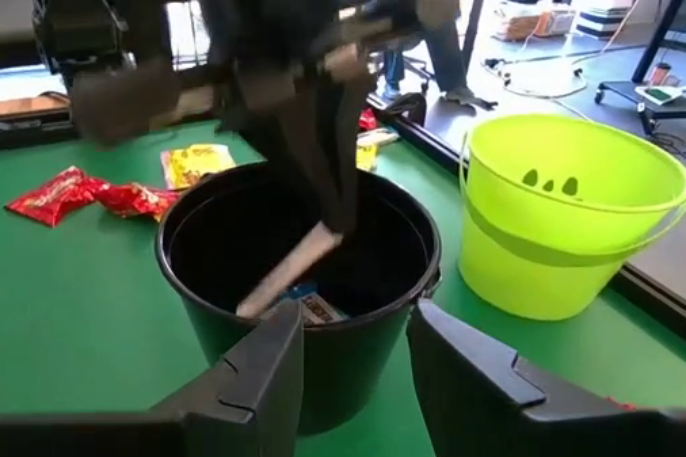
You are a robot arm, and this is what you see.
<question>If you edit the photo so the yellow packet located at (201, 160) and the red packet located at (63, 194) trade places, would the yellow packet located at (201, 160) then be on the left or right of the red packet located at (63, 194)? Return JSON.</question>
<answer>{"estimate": "left"}</answer>
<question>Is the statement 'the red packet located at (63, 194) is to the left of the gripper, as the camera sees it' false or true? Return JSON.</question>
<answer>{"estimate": "true"}</answer>
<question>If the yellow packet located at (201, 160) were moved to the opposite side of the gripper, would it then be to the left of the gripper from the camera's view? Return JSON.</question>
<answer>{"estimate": "no"}</answer>
